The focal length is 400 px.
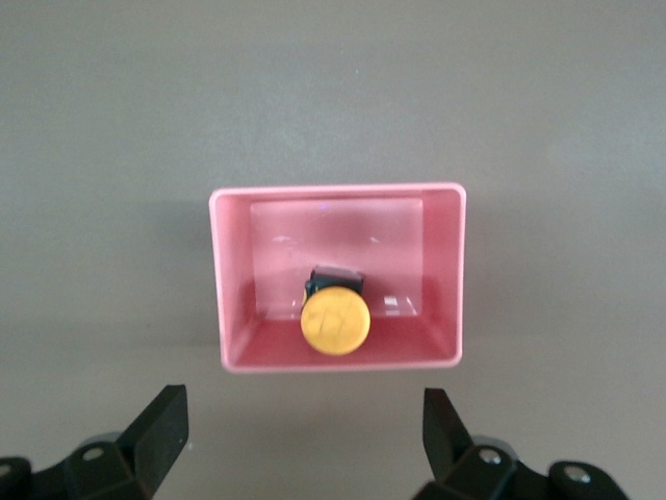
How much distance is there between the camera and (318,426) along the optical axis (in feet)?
1.059

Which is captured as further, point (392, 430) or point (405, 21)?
point (392, 430)

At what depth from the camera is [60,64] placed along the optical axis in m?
0.277

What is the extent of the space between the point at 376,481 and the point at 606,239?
0.870ft

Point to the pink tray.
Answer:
(337, 193)

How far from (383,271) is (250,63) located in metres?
0.176

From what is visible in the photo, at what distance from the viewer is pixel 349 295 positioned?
22.6cm

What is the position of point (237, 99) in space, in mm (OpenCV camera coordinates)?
(-69, -107, 282)

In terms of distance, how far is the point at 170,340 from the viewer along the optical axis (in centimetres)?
30.9

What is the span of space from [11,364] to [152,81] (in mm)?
242

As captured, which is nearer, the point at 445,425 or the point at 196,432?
the point at 445,425

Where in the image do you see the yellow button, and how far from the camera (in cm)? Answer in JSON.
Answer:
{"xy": [335, 322], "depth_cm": 22.5}

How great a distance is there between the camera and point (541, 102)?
0.286 meters

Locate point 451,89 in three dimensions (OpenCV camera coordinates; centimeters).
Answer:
(8.2, -11.5, 28.3)

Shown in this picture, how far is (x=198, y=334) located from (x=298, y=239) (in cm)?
10.8

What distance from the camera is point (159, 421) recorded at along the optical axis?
126mm

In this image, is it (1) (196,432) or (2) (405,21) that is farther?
(1) (196,432)

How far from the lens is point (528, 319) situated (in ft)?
1.022

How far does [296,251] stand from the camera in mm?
299
